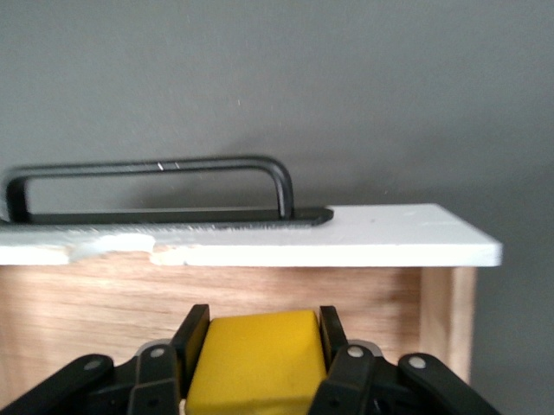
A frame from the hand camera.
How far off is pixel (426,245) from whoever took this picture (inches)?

roughly 5.1 inches

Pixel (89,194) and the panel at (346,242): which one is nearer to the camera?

the panel at (346,242)

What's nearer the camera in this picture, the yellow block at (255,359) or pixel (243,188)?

the yellow block at (255,359)

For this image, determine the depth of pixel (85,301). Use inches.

roughly 8.9 inches

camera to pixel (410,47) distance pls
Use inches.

roughly 10.6 inches

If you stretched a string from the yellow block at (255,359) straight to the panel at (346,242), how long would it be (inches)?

roughly 2.2 inches

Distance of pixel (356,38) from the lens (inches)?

roughly 10.7 inches

